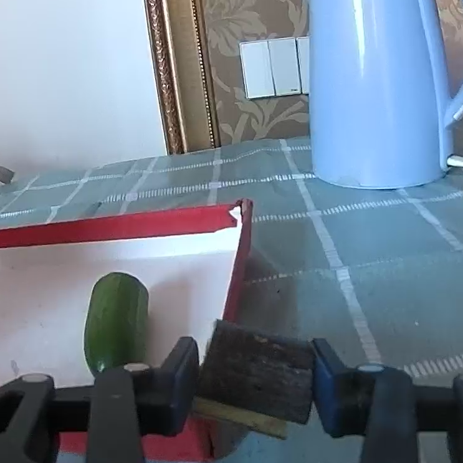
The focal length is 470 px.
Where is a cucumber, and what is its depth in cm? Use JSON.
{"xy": [116, 320], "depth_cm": 21.9}
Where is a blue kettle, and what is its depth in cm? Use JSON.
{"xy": [382, 71], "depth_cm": 39.9}
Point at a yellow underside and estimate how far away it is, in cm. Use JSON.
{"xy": [240, 415], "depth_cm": 11.7}
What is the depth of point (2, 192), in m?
0.600
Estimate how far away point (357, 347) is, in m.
0.225
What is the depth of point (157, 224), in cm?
33.1
